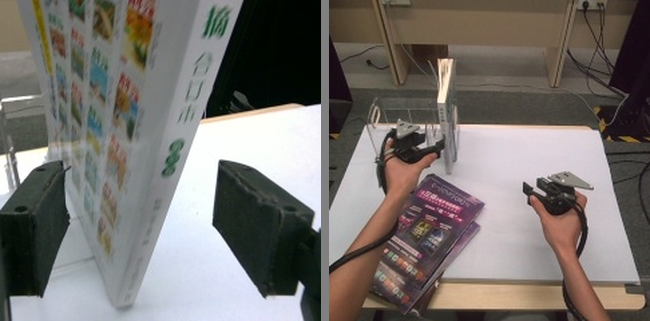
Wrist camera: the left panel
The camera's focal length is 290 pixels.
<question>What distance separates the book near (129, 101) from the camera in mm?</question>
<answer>About 135 millimeters.</answer>
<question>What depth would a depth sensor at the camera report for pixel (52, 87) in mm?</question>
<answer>About 238 millimeters.</answer>
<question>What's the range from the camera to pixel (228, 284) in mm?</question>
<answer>About 260 millimeters.</answer>
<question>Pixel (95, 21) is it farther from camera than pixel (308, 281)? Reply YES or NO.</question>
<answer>YES.</answer>
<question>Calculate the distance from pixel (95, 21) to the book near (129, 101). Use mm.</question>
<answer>About 48 millimeters.</answer>
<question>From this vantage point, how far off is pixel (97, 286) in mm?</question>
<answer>About 231 millimeters.</answer>
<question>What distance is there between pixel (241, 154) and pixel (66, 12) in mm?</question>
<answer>About 299 millimeters.</answer>
